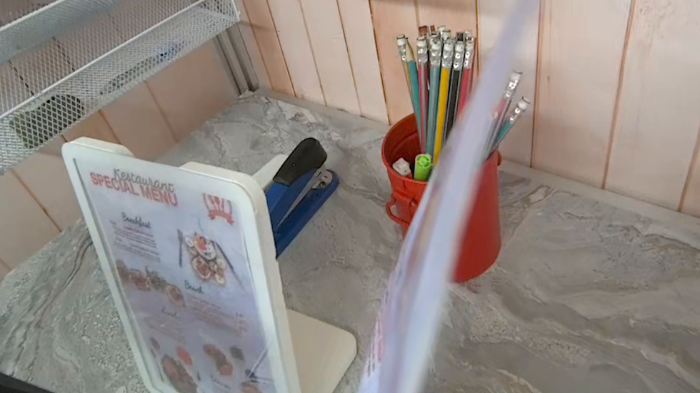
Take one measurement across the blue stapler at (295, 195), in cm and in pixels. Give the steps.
Real span ≈ 6.2 cm
Endpoints: (273, 177), (315, 212)
Span in pixels = √((315 - 273)² + (212 - 177)²) = 55 px
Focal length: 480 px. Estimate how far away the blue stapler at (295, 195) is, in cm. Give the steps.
Distance = focal length · real span / span in pixels = 480 · 6.2 / 55 = 54.1 cm
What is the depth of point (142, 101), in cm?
69.6
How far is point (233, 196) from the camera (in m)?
0.252
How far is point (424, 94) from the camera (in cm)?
38.4
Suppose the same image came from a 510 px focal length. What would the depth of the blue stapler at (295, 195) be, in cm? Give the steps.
Distance = focal length · real span / span in pixels = 510 · 6.2 / 55 = 57.5 cm
